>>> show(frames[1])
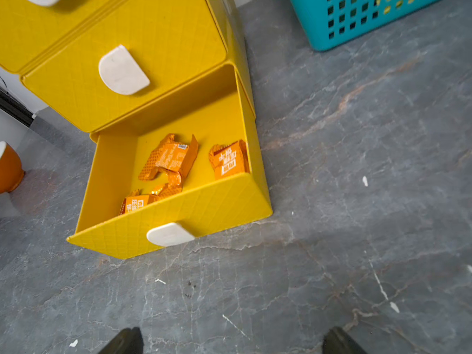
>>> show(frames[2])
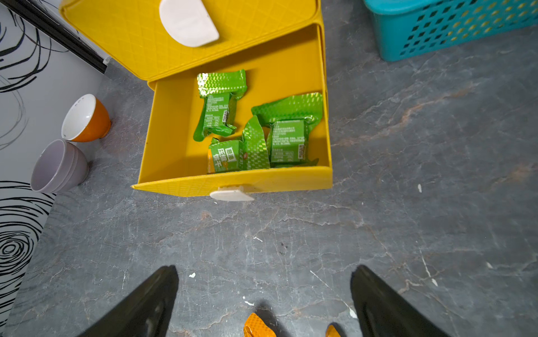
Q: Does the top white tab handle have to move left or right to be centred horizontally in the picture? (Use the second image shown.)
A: Right
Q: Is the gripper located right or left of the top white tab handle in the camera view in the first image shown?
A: Right
